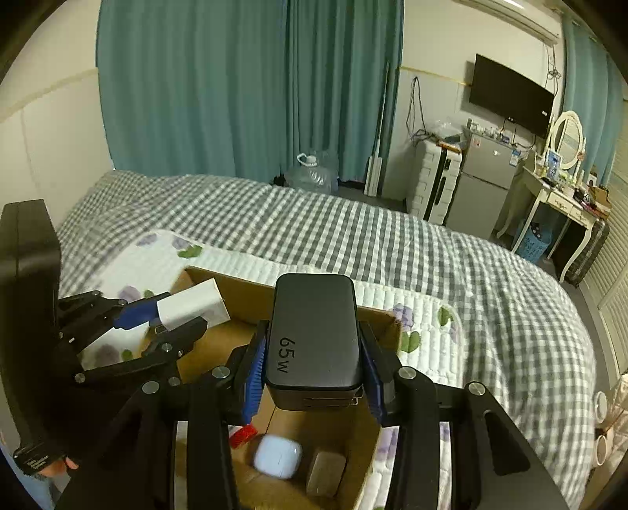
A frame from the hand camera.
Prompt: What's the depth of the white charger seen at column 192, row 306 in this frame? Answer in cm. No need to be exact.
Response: 16

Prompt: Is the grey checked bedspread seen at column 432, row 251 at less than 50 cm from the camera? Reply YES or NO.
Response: YES

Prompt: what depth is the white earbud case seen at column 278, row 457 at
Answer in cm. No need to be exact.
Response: 19

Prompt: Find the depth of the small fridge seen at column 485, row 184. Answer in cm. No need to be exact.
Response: 127

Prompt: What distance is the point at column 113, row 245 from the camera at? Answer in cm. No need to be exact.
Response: 30

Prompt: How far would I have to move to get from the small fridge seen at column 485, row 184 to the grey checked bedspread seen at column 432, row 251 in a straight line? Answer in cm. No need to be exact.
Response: 139

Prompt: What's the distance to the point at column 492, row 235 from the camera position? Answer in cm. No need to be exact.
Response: 164

